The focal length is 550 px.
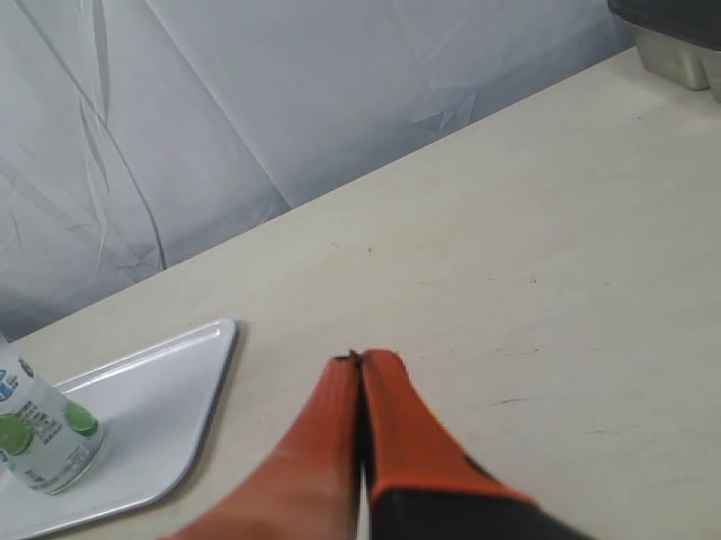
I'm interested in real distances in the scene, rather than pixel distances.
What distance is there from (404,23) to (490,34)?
3.90 inches

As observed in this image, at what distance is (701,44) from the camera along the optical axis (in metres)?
0.44

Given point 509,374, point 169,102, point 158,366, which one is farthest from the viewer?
point 169,102

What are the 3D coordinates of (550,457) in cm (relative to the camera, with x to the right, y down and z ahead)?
(10.0, 11.0, 29.4)

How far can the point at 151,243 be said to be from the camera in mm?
806

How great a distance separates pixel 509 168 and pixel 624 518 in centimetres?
35.0

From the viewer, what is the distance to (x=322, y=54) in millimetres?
653

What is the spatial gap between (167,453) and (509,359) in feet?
0.91

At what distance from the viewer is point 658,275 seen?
35.4cm

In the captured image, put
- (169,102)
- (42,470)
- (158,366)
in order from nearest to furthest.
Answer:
(42,470)
(158,366)
(169,102)

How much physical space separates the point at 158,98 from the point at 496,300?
49.7 centimetres

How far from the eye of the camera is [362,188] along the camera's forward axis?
66.4cm

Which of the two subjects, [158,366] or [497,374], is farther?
[158,366]

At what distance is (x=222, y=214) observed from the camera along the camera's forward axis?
0.78 m

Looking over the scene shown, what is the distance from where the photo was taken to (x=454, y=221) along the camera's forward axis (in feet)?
1.68

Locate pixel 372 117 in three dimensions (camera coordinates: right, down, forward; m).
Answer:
(0.017, -0.165, 0.698)

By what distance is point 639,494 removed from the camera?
0.855 ft

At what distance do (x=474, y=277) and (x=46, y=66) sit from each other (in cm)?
56.5

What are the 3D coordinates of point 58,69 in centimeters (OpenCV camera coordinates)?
(-35.6, -21.3, 66.4)

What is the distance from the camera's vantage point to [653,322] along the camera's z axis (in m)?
0.33

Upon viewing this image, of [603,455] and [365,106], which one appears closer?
[603,455]

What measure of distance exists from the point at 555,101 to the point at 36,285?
0.77 metres

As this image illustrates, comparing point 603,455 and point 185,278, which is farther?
point 185,278
